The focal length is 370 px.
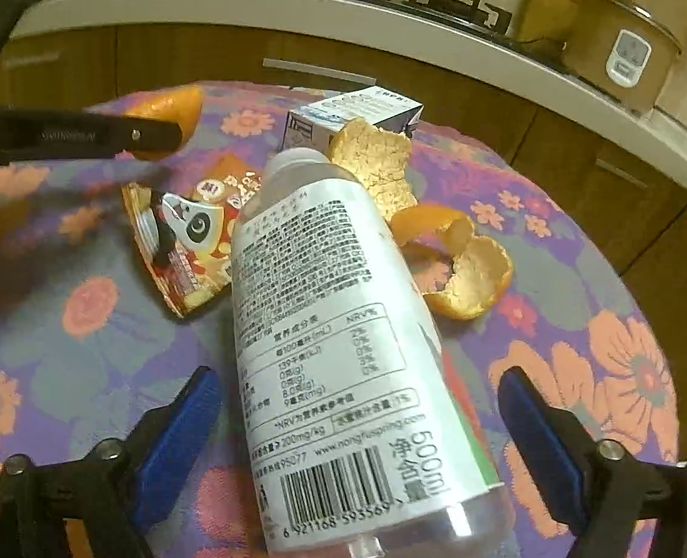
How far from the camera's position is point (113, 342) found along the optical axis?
5.66 inches

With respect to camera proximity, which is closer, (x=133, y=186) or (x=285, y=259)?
(x=285, y=259)

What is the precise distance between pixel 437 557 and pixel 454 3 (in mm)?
778

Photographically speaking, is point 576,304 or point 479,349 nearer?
point 479,349

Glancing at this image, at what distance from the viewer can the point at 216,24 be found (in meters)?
0.361

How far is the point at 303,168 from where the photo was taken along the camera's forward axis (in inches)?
5.46

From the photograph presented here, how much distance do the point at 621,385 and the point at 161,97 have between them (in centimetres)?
32.7

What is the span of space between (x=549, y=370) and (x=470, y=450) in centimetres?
13.5

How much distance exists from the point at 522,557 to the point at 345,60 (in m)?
0.485

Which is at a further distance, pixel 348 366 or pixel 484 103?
pixel 484 103

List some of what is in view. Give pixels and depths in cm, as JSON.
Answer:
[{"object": "plastic bottle", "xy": [345, 354], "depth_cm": 8.7}, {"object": "floral desk", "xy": [606, 366], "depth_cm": 18.3}]

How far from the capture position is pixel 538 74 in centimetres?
38.0

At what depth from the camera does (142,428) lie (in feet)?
0.258

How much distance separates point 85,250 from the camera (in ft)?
0.576

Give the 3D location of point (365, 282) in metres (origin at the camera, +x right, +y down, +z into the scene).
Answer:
(0.006, 0.001, 0.099)

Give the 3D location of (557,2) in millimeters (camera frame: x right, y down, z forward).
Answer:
(549, -727, 655)

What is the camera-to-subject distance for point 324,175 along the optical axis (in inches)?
5.14

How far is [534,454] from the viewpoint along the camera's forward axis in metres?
0.082
